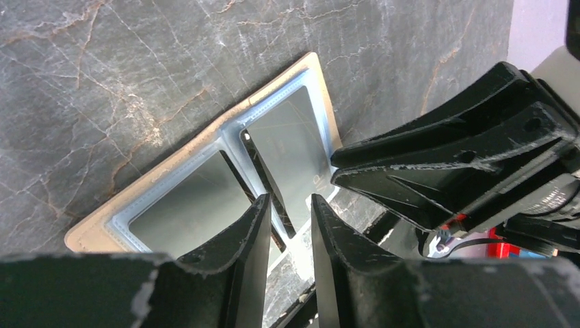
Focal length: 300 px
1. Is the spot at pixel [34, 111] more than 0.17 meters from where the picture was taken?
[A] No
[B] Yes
A
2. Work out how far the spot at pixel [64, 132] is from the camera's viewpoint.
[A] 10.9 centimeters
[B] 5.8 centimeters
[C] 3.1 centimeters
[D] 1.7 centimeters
A
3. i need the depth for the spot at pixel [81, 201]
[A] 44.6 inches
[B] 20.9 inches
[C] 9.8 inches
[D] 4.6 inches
D
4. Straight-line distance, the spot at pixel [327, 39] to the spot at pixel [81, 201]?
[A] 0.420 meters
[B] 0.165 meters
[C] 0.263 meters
B
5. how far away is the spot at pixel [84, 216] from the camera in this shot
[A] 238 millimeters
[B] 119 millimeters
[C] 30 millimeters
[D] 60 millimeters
B
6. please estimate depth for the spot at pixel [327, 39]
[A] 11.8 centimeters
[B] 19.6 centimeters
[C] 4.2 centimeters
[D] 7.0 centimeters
B
